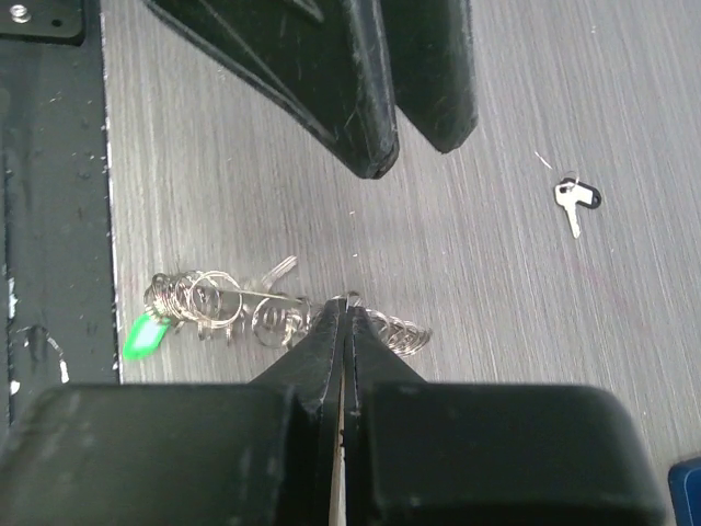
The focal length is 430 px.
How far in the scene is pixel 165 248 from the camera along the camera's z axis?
0.983ft

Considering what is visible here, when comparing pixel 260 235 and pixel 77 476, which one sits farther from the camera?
pixel 260 235

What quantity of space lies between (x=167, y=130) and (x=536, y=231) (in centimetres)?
32.2

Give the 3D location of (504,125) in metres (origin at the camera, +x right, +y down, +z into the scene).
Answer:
(0.143, -0.129, 0.401)

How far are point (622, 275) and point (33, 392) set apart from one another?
0.49m

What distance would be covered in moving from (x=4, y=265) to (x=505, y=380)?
0.37 m

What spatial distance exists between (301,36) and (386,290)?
0.846ft

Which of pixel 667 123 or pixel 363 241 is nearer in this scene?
pixel 363 241

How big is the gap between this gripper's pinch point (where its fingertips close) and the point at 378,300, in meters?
0.19

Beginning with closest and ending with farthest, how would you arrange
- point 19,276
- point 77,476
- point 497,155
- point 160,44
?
point 77,476, point 19,276, point 160,44, point 497,155

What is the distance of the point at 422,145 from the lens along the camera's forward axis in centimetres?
37.2

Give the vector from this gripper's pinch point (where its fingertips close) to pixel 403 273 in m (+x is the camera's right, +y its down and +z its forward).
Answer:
(0.044, -0.009, 0.198)

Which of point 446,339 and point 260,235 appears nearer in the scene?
point 260,235

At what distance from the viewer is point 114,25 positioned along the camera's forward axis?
314 millimetres

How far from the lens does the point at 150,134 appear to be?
309 mm

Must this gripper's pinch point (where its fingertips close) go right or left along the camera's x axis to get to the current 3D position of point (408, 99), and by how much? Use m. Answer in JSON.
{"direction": "right", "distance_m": 0.021}

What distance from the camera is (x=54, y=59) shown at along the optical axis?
0.30 metres

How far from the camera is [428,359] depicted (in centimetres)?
34.2

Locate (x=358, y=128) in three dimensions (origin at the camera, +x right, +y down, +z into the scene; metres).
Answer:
(0.002, -0.031, 0.100)

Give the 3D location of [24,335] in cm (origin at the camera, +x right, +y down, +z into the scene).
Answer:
(-20.6, 4.6, 26.7)

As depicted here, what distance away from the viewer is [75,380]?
27.1 cm

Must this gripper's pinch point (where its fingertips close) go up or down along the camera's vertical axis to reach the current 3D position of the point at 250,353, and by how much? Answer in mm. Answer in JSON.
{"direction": "down", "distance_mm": 47}

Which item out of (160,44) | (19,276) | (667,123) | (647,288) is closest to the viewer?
(19,276)

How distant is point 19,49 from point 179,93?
0.10 meters

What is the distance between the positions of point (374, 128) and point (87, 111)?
28.7 cm

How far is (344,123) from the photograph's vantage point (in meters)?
0.10

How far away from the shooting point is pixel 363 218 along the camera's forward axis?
13.60 inches
